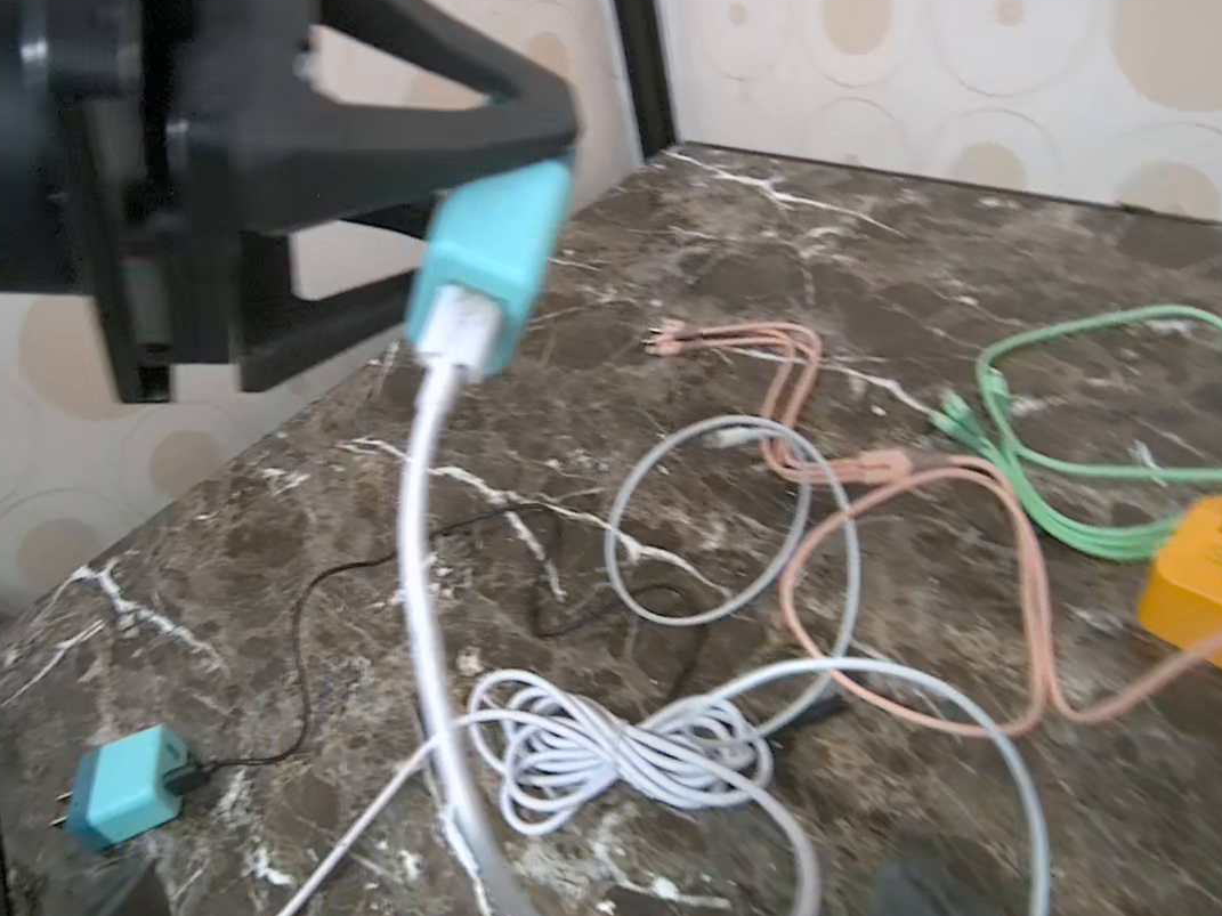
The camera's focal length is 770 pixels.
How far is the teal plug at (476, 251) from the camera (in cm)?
16.1
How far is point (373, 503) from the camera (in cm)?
49.8
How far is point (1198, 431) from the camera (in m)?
0.356
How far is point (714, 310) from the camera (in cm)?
53.4
